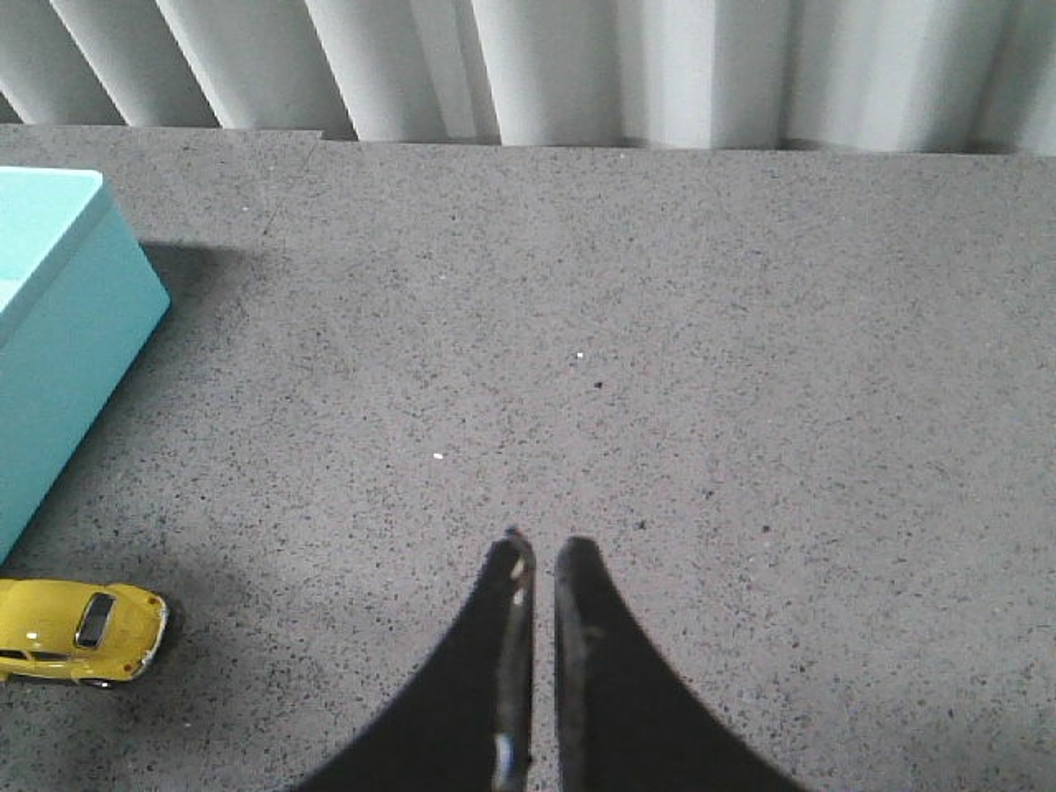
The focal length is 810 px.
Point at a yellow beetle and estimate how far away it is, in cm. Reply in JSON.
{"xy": [86, 634], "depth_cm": 37.7}
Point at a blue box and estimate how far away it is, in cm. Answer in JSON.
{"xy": [83, 296], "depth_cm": 47.1}
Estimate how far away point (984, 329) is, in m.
0.45
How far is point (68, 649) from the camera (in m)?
0.37
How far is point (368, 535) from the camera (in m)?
0.43
